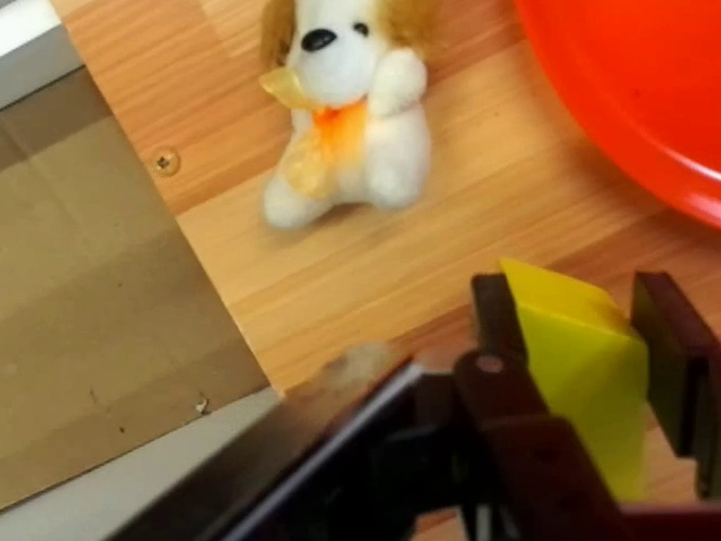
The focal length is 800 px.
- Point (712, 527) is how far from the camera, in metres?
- 0.091 metres
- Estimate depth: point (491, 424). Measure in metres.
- 0.105 metres
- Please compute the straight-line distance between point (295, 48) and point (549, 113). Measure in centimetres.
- 7.0 centimetres
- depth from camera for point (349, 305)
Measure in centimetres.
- 23.2 centimetres
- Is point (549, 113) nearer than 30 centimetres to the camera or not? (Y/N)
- Y
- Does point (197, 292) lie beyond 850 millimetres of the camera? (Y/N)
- N
